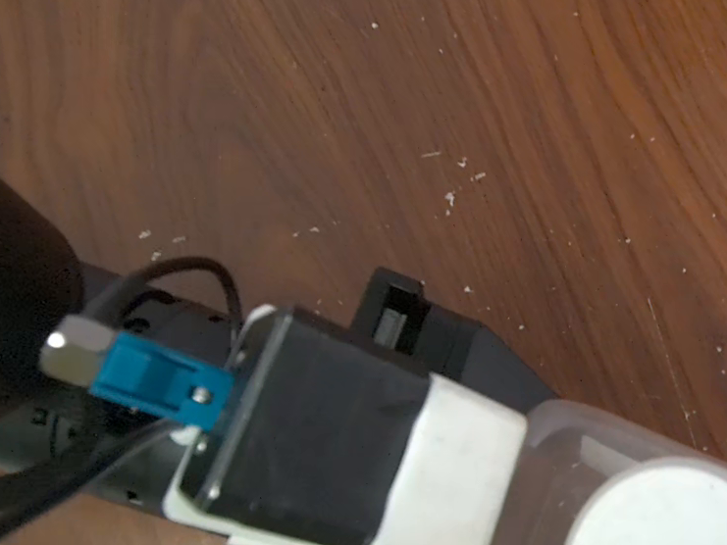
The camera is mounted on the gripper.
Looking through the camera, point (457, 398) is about 12.3 centimetres away.
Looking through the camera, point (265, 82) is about 37.8 centimetres away.
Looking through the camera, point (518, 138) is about 33.1 centimetres away.
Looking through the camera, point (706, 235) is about 28.6 centimetres away.
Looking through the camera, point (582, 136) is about 32.3 centimetres away.
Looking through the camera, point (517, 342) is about 29.0 centimetres away.
